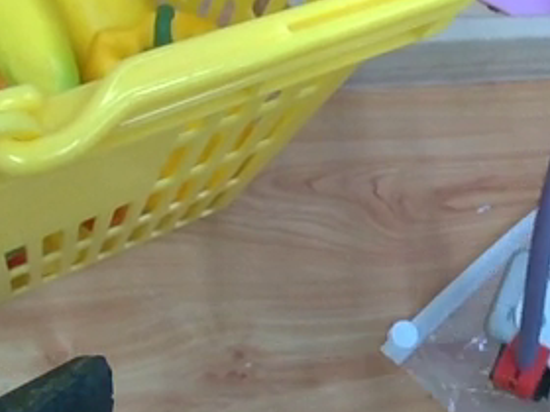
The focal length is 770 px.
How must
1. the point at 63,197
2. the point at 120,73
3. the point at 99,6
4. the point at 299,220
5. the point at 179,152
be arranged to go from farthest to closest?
the point at 299,220 → the point at 99,6 → the point at 179,152 → the point at 63,197 → the point at 120,73

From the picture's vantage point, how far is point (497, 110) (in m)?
0.50

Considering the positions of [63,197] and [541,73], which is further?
[541,73]

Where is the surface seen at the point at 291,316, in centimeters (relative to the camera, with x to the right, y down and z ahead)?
(1.0, 6.2, 42.3)

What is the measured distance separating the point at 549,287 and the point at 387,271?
165mm

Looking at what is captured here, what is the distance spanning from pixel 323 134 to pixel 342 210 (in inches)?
1.93

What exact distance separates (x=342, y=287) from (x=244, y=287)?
0.06 meters

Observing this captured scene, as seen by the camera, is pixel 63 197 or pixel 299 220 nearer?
pixel 63 197

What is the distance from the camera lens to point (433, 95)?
49.4 centimetres

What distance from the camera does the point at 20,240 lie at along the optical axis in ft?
0.94

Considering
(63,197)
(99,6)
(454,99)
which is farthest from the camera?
(454,99)

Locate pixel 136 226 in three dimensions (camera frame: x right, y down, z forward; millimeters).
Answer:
(-63, 10, 357)

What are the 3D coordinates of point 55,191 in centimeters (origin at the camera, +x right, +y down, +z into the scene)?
(-6.9, -0.4, 24.9)

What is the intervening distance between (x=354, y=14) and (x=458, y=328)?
0.28 m

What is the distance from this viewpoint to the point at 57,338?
0.39 metres

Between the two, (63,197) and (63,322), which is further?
(63,322)

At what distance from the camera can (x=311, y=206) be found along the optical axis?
449mm

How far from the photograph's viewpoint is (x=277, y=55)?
0.629 ft

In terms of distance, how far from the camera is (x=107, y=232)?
1.125 feet

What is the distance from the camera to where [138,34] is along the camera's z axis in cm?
35.3

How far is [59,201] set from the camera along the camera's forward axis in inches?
10.32

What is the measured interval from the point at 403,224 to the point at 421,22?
0.821ft

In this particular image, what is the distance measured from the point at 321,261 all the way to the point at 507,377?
182 mm
